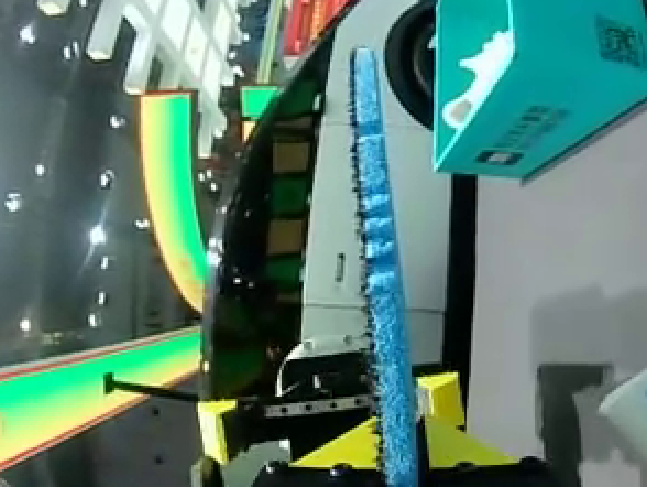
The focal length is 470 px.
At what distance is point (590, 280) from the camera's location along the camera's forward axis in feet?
1.41

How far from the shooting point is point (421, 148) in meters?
2.63

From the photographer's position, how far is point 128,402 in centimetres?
604.6

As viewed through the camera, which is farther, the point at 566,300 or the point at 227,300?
the point at 227,300

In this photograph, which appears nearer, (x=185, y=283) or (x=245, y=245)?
(x=245, y=245)

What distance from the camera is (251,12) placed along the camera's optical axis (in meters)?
6.91

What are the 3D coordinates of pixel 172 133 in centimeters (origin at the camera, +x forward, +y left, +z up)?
(643.3, 222.7, 157.8)

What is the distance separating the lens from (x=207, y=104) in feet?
22.32

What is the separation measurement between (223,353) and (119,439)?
468.1 centimetres

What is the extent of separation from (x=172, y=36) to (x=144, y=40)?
0.54 metres

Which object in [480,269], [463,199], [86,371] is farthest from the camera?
[86,371]

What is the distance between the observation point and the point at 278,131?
268.5 centimetres

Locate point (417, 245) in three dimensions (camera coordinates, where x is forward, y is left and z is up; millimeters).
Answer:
(2589, -525, -12)

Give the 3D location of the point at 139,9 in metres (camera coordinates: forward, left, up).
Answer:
(6.120, 2.929, 3.499)

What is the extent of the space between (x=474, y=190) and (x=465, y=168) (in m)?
2.08

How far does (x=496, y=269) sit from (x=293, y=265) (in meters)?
1.96

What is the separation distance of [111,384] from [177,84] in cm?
455.6

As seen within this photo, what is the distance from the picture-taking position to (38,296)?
526.0 cm

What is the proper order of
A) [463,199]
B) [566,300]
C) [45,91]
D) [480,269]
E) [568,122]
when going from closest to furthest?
[568,122] → [566,300] → [480,269] → [463,199] → [45,91]

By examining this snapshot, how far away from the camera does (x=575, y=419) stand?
0.43 m

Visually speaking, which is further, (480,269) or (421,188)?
(421,188)

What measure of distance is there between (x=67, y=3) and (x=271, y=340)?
5.35 m

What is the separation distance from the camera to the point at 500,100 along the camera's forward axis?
387 millimetres
